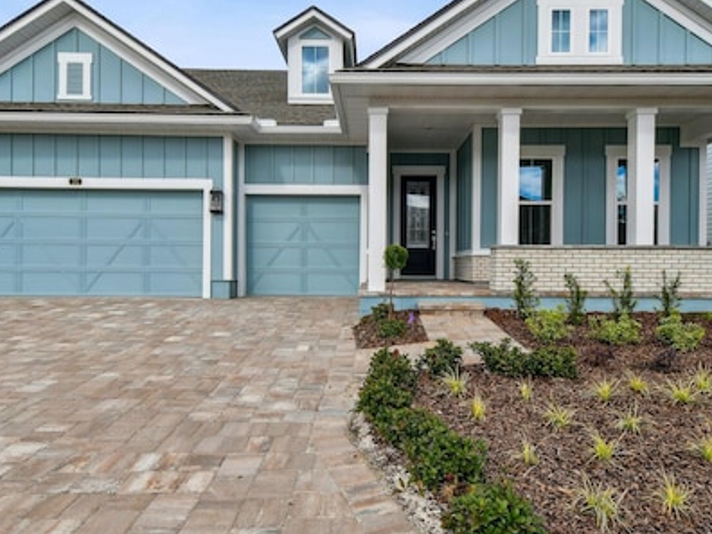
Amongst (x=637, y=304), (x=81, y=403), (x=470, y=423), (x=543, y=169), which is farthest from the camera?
(x=543, y=169)

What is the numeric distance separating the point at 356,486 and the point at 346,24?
12842mm

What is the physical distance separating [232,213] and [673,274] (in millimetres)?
8489

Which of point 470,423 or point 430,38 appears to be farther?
point 430,38

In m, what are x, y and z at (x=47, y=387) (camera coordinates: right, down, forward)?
(-2.78, 1.09, 5.07)

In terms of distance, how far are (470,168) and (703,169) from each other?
15.2 ft

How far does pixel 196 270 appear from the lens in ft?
38.8

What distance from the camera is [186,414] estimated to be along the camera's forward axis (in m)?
4.26

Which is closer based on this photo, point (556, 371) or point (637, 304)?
point (556, 371)

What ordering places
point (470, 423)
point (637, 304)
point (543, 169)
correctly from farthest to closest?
1. point (543, 169)
2. point (637, 304)
3. point (470, 423)

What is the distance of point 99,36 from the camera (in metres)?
11.8

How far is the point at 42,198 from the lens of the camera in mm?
11831

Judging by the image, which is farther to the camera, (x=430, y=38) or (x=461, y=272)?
(x=461, y=272)

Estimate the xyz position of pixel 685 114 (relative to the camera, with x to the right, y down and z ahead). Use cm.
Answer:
(591, -273, 966)

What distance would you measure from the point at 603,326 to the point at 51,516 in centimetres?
551

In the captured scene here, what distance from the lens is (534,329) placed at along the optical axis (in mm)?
6263

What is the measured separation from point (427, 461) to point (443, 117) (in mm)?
8092

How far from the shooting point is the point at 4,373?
5.62 meters

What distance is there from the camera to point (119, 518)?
8.73 feet

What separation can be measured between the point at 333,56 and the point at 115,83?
5.03 m

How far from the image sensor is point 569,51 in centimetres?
953

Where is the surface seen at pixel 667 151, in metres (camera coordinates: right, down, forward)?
(6.22, -2.28, 10.74)

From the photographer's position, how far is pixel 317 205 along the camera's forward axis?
12.5 metres
